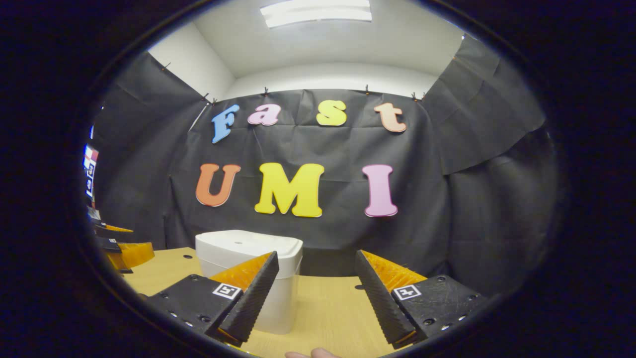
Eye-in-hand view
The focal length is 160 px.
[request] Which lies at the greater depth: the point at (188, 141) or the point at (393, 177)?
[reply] the point at (188, 141)
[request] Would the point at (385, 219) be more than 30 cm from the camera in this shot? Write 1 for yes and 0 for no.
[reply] 1
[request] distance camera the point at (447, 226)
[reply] ~62.2 cm
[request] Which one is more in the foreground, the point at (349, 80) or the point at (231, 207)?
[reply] the point at (231, 207)
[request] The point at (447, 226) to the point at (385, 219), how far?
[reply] ~39.3 cm
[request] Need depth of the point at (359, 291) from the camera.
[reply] ~47.7 cm
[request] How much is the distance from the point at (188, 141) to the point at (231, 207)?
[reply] ~78.5 cm
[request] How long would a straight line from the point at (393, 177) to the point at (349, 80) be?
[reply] ~143.2 cm
